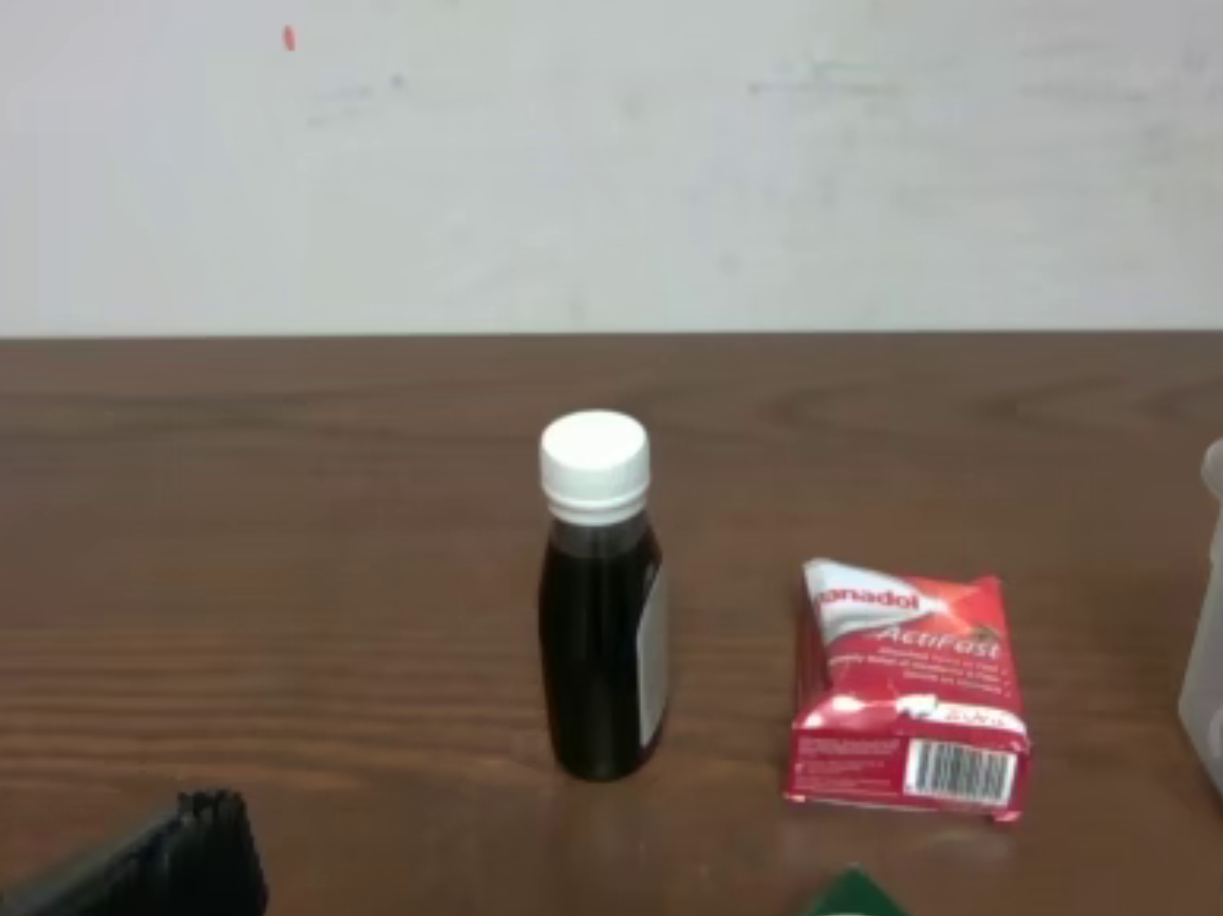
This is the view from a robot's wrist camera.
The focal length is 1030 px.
8 centimetres wide hole, the bottle pass or not
a. No b. Yes

b

If I'm looking through this camera, how far away is the bottle?
a. 126.1 centimetres b. 14.1 centimetres c. 29.3 centimetres d. 60.8 centimetres

c

